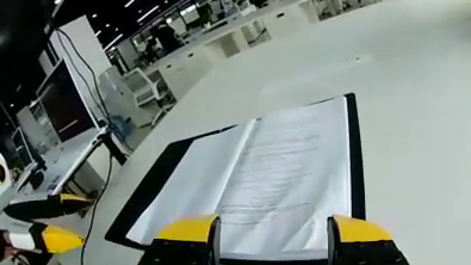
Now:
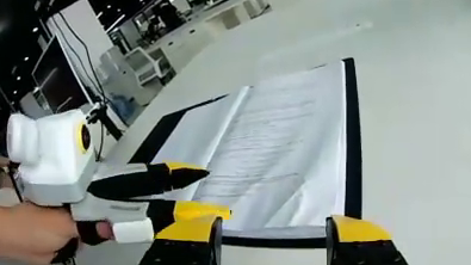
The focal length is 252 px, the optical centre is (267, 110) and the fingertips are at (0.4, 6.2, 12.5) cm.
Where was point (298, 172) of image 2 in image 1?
[309, 202]
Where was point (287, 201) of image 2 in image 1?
[301, 228]
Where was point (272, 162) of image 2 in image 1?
[284, 193]
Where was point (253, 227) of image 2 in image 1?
[270, 251]
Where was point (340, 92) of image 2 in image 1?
[343, 127]
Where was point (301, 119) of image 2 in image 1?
[308, 153]
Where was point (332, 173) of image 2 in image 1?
[340, 202]
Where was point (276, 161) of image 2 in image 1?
[287, 192]
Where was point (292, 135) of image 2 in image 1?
[301, 168]
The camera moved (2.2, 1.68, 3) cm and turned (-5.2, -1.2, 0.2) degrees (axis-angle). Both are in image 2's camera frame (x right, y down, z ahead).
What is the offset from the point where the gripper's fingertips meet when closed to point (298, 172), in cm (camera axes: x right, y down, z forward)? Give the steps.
In image 1: (309, 202)
Lens distortion: too large to triangulate
Depth ~ 24.7 cm
Right of the camera = (x - centre x) * depth / focal length = (298 - 267) * 24.7 / 252 = 3.0 cm
Down from the camera = (y - centre y) * depth / focal length = (172 - 110) * 24.7 / 252 = 6.1 cm
From the fingertips = (right, down, depth) - fingertips = (3.0, 6.1, 24.7) - (0.4, 6.2, 12.5) = (2.6, -0.1, 12.2) cm
Between the fingers? no
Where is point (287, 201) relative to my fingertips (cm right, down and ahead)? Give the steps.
In image 1: (301, 228)
Lens distortion: too large to triangulate
Depth ~ 22.2 cm
Right of the camera ~ 1.9 cm
Down from the camera ~ 8.4 cm
From the fingertips = (right, down, depth) - fingertips = (1.9, 8.4, 22.2) - (0.4, 6.2, 12.5) = (1.5, 2.2, 9.7) cm
Between the fingers? no
